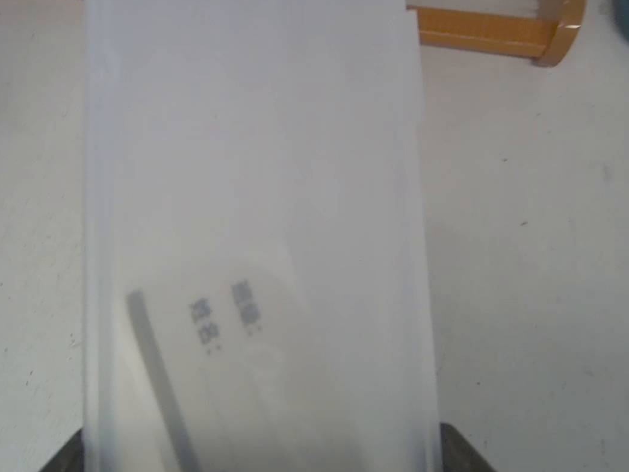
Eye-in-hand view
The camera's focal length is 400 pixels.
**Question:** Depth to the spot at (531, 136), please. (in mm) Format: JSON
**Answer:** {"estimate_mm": 275}

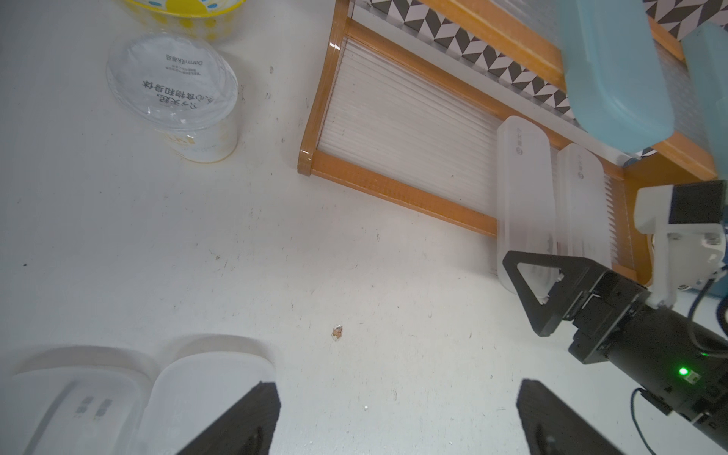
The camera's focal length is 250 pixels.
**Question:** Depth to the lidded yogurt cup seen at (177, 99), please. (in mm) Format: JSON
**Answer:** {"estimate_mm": 174}

